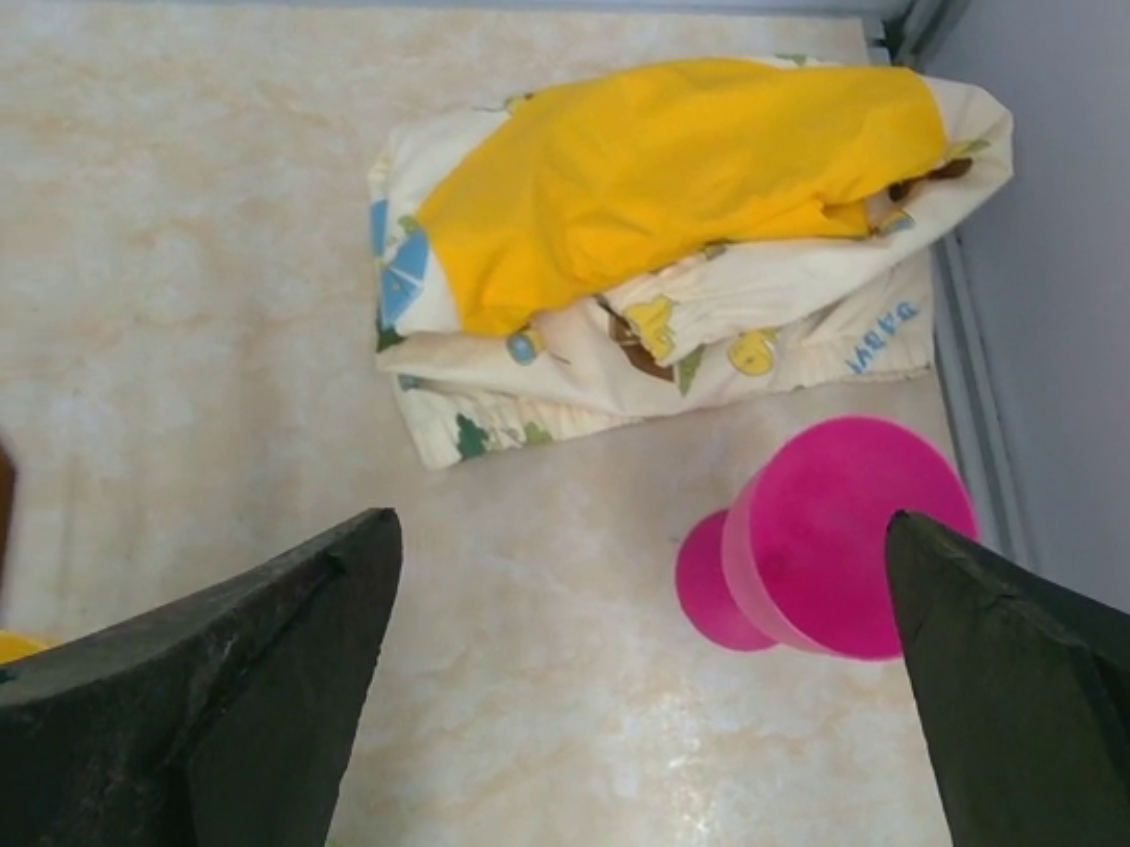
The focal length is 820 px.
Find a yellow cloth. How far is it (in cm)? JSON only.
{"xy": [619, 171], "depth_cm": 43.7}
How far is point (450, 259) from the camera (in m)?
0.38
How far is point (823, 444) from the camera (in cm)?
30.6
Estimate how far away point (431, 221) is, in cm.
39.0
